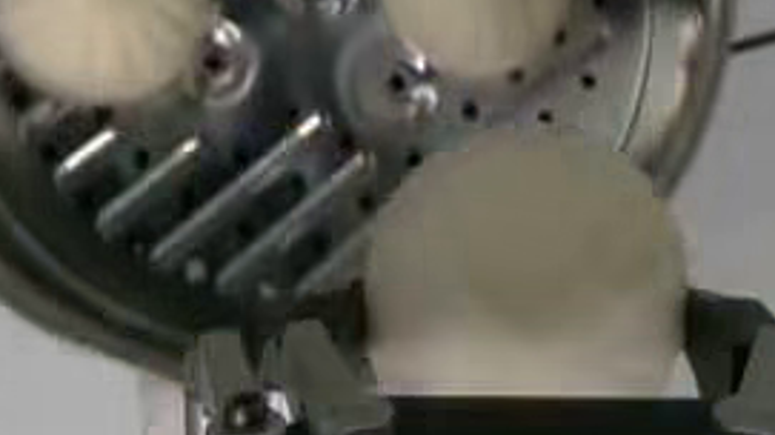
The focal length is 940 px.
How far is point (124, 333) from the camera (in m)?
0.297
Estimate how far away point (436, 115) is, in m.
0.379
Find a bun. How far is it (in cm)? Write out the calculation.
Pixel: (519, 273)
Opposite edges: (367, 263), (684, 263)
Size in pixels = 684 − 367 = 317 px
Physical size ≈ 7.8 cm
Distance = focal length × physical size ÷ size in pixels = 940 × 7.8 ÷ 317 = 23.1 cm
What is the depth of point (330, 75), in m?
0.375
